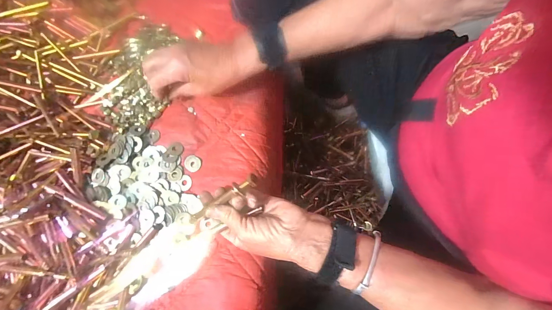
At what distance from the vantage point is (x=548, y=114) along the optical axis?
18.8cm

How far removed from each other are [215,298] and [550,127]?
0.367 metres

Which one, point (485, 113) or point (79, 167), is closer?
point (485, 113)

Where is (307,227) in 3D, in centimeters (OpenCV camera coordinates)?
(3.4, 7.9, 28.9)

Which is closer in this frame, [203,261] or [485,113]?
[485,113]

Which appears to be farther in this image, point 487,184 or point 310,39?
point 310,39

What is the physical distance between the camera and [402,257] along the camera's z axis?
11.47 inches

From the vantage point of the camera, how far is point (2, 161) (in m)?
0.378

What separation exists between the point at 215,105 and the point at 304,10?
0.579ft

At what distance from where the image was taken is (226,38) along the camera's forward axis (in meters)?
0.426

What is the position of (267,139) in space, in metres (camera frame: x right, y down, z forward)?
(-0.012, -0.023, 0.398)

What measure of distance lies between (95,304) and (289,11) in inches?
17.71

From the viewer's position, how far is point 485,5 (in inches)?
10.25

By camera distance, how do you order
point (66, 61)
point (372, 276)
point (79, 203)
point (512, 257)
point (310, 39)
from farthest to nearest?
point (66, 61)
point (79, 203)
point (310, 39)
point (372, 276)
point (512, 257)

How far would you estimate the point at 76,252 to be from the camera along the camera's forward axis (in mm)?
354

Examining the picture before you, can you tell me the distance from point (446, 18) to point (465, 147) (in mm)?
147

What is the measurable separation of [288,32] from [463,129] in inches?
8.68

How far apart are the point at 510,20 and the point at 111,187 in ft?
1.583

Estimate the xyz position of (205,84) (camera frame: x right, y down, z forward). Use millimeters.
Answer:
(-91, -91, 342)

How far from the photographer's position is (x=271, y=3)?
1.067 ft

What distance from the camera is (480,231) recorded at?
249mm

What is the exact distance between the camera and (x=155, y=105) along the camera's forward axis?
41.3 centimetres

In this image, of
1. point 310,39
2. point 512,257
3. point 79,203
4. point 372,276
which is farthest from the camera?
point 79,203
